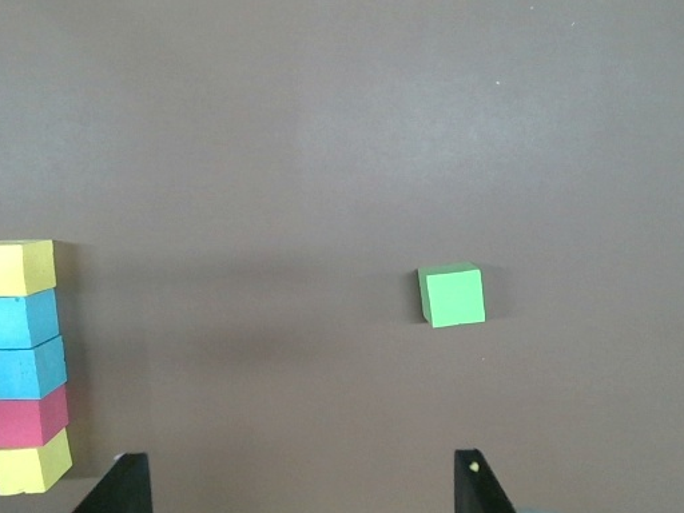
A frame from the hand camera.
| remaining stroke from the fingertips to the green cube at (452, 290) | 40.1 cm |
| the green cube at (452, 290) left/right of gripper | Right |
